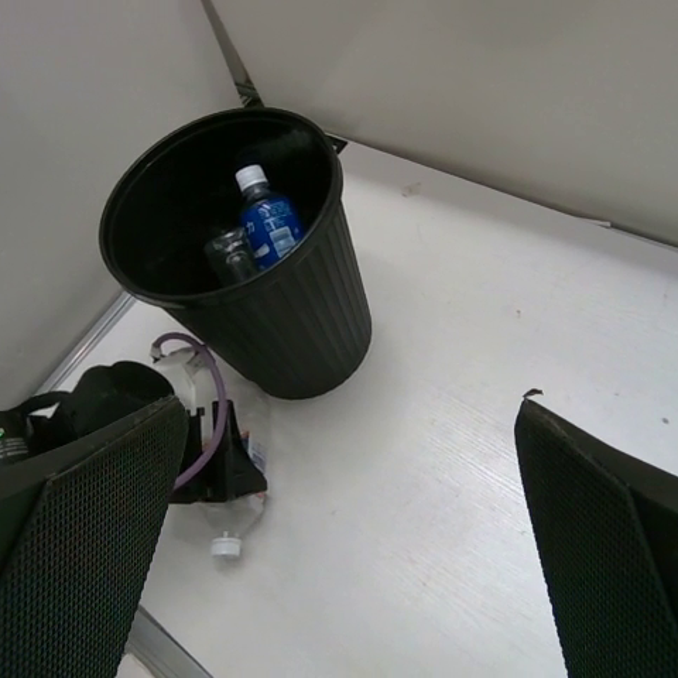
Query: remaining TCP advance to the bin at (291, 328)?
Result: 27.4 centimetres more.
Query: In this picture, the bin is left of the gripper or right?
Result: Confirmed: left.
